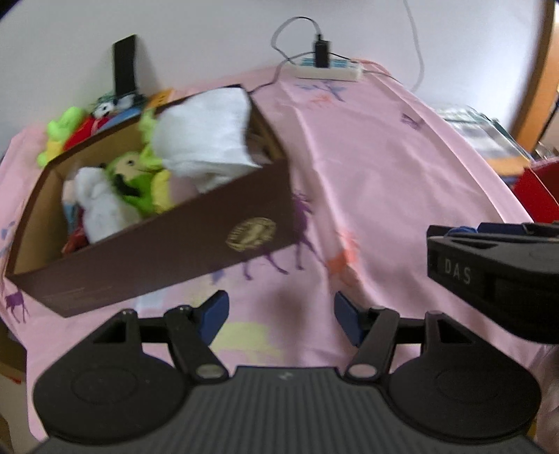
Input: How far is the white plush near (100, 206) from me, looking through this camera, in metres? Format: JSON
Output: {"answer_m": 0.207}
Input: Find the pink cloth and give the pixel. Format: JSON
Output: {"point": [377, 168]}
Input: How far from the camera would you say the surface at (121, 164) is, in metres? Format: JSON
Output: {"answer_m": 0.262}
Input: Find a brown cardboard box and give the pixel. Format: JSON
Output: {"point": [168, 248]}
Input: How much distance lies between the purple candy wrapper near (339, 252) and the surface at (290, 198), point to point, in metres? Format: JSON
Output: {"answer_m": null}
